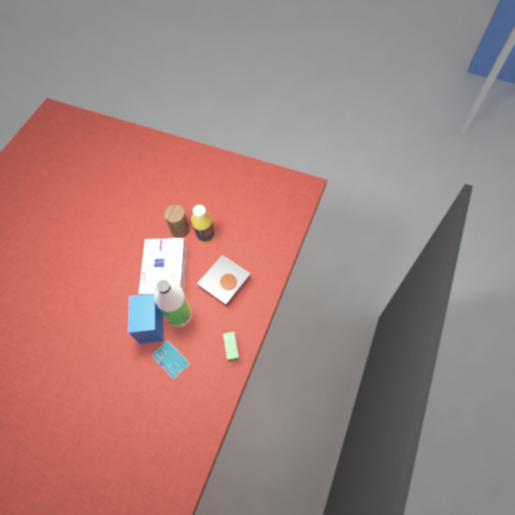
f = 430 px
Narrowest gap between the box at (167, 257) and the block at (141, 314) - 1.7 centimeters
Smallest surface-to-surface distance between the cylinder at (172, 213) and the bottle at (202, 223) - 2.3 centimeters
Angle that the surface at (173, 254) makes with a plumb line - 90°
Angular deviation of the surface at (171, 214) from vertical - 89°
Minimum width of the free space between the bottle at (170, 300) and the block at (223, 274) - 5.4 centimeters
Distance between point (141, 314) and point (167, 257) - 18.1 centimeters
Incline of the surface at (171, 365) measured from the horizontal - 0°
